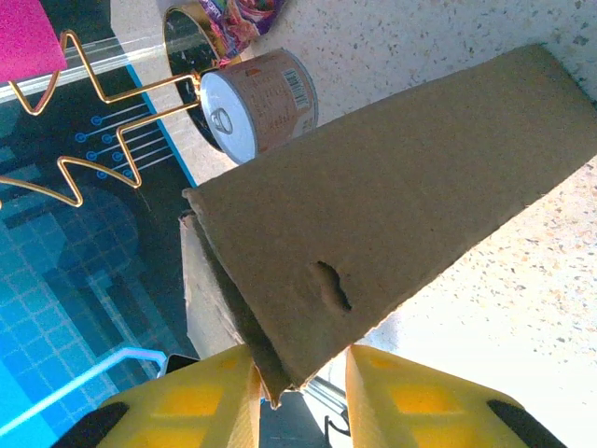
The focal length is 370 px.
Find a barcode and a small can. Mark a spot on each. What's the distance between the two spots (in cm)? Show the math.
Barcode: pixel (295, 83), depth ~ 26.9 cm
Small can: pixel (257, 102), depth ~ 25.5 cm
Difference in the image plane ~ 3.2 cm
Depth difference = 26.9 - 25.5 = 1.4 cm
Distance = sqrt(difference in the image plane**2 + depth difference**2) = sqrt(3.2**2 + 1.4**2) = 3.5 cm
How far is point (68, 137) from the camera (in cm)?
65.1
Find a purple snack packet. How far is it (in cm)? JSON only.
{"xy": [239, 21], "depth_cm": 27.6}
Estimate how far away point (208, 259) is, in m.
0.08
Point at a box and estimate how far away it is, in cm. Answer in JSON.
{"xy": [328, 229], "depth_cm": 8.8}
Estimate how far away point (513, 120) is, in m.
0.12
